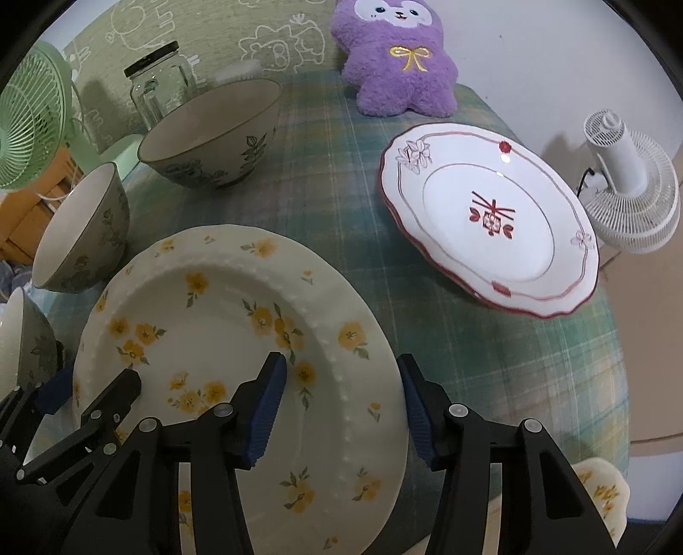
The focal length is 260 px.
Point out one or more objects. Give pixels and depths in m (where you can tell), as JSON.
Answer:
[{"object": "checked tablecloth", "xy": [325, 184], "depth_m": 0.193}, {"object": "white fan", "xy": [628, 179]}]

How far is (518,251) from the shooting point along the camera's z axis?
0.152 m

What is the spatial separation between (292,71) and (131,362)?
0.418 m

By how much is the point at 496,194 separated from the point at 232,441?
0.228 m

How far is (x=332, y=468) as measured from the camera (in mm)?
87

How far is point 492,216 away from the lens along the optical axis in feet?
0.540

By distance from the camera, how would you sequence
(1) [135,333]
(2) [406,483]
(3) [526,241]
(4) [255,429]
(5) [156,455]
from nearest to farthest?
(5) [156,455], (4) [255,429], (2) [406,483], (1) [135,333], (3) [526,241]

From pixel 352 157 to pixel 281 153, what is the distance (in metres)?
0.067

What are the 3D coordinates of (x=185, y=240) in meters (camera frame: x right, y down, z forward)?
(-0.090, -0.031, 0.133)

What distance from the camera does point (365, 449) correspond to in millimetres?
87

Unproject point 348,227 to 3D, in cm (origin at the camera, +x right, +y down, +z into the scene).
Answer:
(0.6, -4.3, 17.3)

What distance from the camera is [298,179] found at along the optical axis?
0.647ft

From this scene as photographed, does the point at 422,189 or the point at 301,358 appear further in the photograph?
the point at 422,189

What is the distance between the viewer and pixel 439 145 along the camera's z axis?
0.176m

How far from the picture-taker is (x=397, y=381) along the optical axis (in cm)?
9.8

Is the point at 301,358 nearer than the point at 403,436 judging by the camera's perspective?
No

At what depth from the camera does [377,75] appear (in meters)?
0.198

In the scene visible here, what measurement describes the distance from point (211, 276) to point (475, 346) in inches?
5.98
